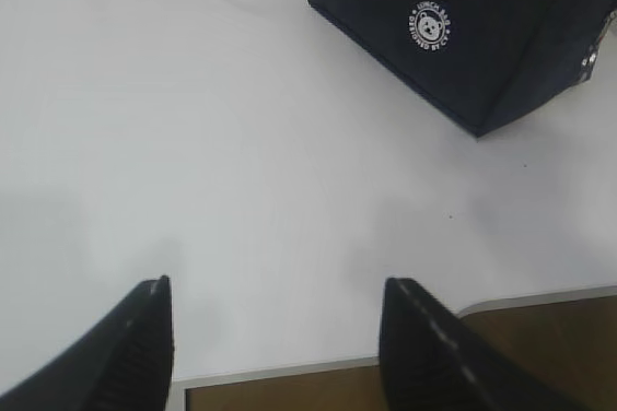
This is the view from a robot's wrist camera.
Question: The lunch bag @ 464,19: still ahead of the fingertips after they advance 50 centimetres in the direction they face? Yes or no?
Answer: No.

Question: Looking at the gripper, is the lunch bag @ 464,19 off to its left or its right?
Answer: Right.

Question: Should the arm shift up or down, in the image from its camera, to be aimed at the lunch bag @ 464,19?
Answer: Up.

